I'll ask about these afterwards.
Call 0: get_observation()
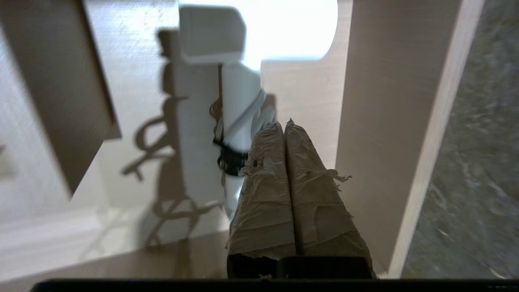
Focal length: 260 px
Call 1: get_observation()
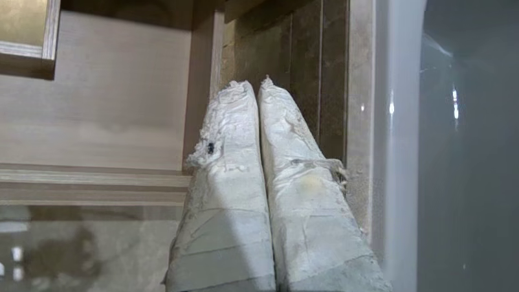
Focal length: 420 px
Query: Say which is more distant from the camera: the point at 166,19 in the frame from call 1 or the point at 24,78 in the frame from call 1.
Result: The point at 166,19 in the frame from call 1.
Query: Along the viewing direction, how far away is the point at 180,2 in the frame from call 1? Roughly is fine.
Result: About 27 inches.
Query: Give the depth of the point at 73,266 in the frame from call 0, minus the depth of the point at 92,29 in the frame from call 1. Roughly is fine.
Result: -10 inches.
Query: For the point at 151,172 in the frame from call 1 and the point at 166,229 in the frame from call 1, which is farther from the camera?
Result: The point at 166,229 in the frame from call 1.
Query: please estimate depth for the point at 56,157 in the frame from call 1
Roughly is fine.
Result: About 24 inches.
